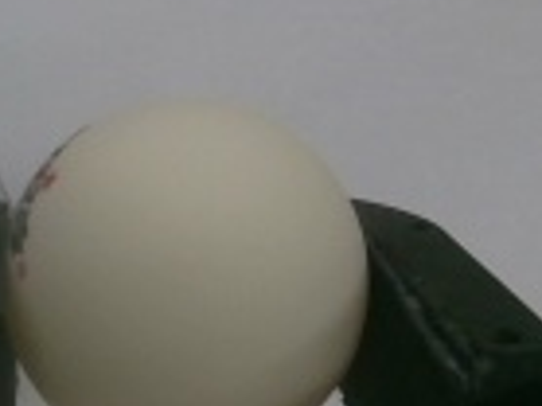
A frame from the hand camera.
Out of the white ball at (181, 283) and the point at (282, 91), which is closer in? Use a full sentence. Checking the white ball at (181, 283) against the point at (282, 91), the one with less depth is the white ball at (181, 283).
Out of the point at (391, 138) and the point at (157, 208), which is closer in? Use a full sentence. Checking the point at (391, 138) against the point at (157, 208), the one with less depth is the point at (157, 208).
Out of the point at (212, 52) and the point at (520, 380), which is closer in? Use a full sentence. Checking the point at (212, 52) against the point at (520, 380), the one with less depth is the point at (520, 380).
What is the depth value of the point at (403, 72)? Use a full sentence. From where the picture was taken, the point at (403, 72) is about 12.6 inches away.
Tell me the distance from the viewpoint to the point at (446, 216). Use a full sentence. Along the camera's viewing axis, the point at (446, 216) is 11.2 inches out.
